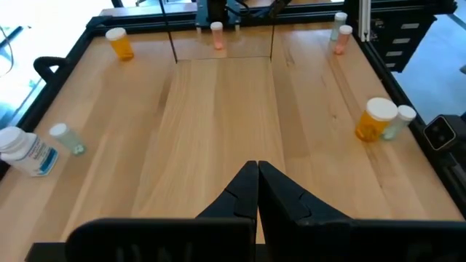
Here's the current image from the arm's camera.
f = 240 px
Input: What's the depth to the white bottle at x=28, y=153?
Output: 361 millimeters
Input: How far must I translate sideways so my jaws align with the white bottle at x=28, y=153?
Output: Left by 332 millimeters
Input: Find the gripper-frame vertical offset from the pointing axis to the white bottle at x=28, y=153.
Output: Down by 98 millimeters
